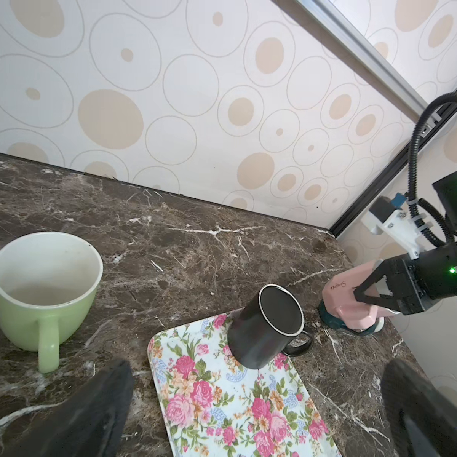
Query: Were the handle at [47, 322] exchanged with an item placed at the very middle of the picture, in which direction, right or left, would the handle be carried?
Result: right
Query: If the camera turned toward the handle and badly overshot, from which edge of the view would the handle leave, right or left?
Result: right
Query: Looking at a transparency of this image from its reverse side, is the mug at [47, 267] to the left or right?
Result: right
Query: In the camera image, if the gripper moves a little to the left, is it moving toward or away from the mug?
Result: toward
